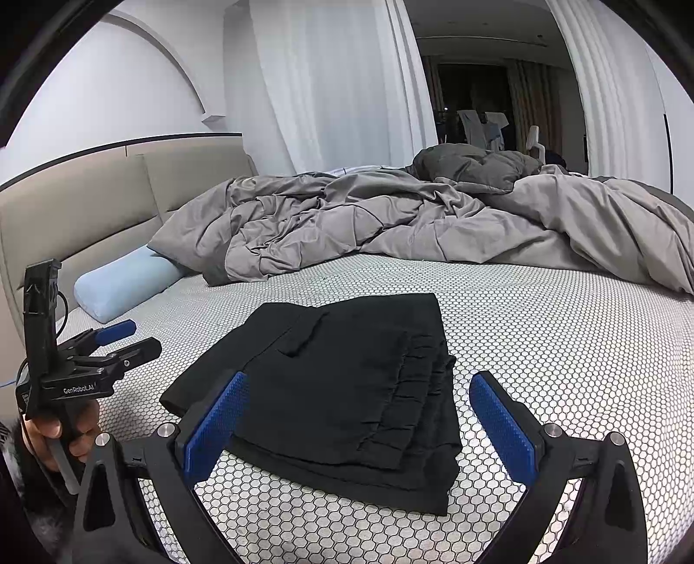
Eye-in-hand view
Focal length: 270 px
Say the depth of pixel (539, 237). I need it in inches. Maybe 19.2 inches.
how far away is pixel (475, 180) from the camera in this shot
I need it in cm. Roughly 61.8 centimeters from the viewpoint.
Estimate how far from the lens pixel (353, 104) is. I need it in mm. Pixel (353, 104) sits about 1597 millimeters away.
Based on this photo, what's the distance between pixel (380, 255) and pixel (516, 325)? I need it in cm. Straight line: 43.1 centimeters.
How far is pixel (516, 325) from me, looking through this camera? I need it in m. Depth: 0.331 meters.
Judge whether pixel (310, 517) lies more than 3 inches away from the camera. yes
